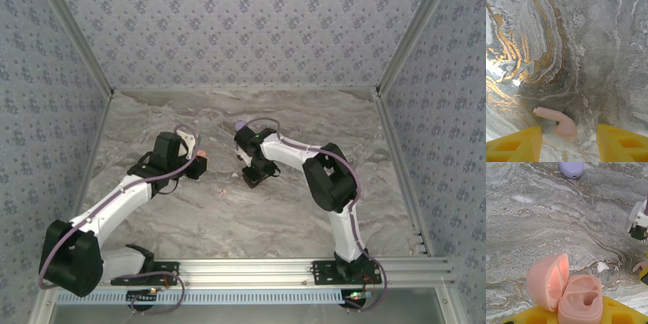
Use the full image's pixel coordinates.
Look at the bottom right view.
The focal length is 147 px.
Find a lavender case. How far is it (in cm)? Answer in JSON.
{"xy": [571, 168], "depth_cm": 27.7}
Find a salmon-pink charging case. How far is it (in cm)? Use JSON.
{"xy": [579, 309], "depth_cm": 6.6}
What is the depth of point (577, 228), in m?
0.26
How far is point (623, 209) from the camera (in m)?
0.30
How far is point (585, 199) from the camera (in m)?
0.29
